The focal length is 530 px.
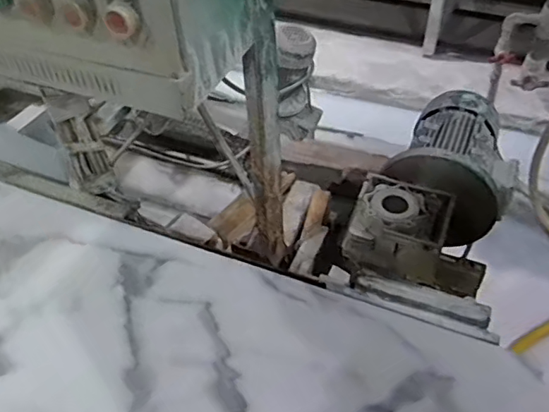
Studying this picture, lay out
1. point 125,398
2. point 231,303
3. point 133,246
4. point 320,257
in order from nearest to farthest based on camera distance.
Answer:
point 125,398 → point 231,303 → point 133,246 → point 320,257

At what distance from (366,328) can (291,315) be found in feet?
0.346

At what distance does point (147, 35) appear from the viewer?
0.472 metres

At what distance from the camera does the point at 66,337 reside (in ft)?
2.472

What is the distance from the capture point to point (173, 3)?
1.476ft

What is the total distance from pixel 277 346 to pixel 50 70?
0.456m

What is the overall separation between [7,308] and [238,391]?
14.79 inches

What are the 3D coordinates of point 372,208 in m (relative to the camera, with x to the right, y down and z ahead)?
(0.150, 0.003, 0.827)

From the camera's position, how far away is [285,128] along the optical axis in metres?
1.694

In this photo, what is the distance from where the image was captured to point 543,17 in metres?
1.556

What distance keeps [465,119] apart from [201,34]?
1.958 ft

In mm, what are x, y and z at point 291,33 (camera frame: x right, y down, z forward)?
(50, -521, 1598)

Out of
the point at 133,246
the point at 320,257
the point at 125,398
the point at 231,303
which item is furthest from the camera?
the point at 320,257

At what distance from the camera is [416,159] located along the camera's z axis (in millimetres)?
839

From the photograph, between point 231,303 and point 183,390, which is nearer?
point 183,390

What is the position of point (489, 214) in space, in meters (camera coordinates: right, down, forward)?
(0.332, 0.013, 0.842)

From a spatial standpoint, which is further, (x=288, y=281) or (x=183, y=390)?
(x=288, y=281)

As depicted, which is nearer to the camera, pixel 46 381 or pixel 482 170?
pixel 46 381

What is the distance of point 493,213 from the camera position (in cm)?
83.9

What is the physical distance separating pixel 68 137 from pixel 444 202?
643 millimetres

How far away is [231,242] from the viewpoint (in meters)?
1.152

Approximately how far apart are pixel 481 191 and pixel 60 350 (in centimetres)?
66.0

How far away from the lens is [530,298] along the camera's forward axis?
1740 mm
